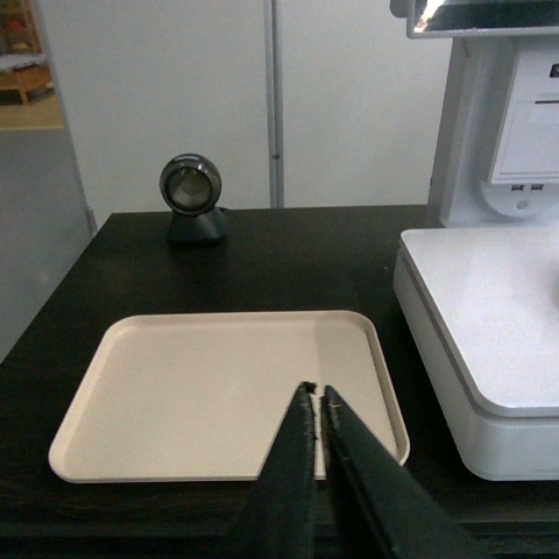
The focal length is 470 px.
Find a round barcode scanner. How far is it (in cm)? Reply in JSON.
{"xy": [189, 177], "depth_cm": 67.9}
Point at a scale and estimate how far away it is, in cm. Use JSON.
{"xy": [525, 128], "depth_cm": 52.2}
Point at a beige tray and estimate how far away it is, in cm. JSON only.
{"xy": [184, 395], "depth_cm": 45.7}
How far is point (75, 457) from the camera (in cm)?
39.7
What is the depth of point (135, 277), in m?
0.645
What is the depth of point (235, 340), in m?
0.524
